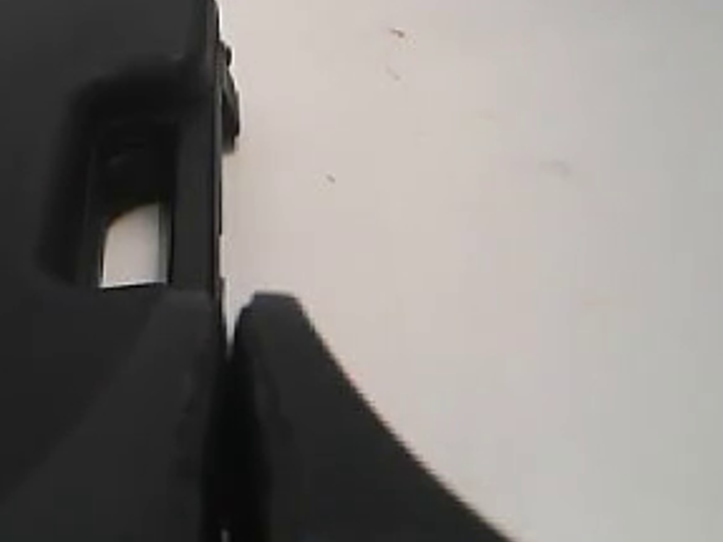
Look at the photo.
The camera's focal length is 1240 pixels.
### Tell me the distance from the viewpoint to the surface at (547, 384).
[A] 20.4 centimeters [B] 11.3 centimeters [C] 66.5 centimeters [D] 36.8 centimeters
D

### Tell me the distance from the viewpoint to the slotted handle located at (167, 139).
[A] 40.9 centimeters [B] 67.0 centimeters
A

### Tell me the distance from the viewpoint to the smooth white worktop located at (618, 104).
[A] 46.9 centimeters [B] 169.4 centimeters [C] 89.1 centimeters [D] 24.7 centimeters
A

